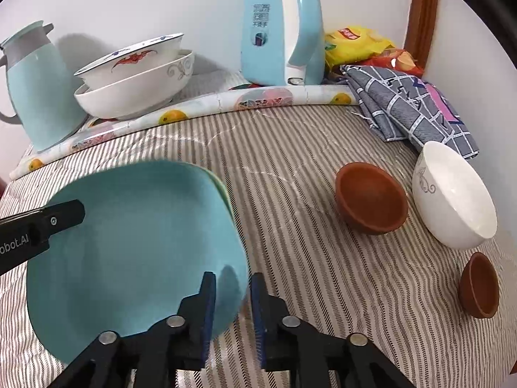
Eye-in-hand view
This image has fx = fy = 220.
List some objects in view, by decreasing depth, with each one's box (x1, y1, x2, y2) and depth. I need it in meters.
1. white bowl: [74, 50, 194, 119]; 0.226 m
2. white bowl: [74, 33, 184, 89]; 0.198 m
3. brown clay bowl: [336, 162, 408, 235]; 0.177 m

